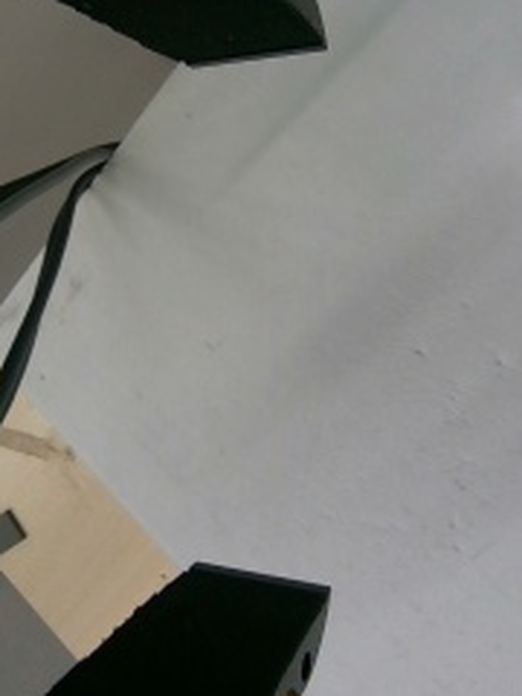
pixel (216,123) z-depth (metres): 0.279
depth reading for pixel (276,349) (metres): 0.298
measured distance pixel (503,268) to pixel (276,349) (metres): 0.108
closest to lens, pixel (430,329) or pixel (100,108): pixel (430,329)
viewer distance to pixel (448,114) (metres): 0.244
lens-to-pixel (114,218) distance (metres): 0.309
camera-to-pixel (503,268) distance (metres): 0.254
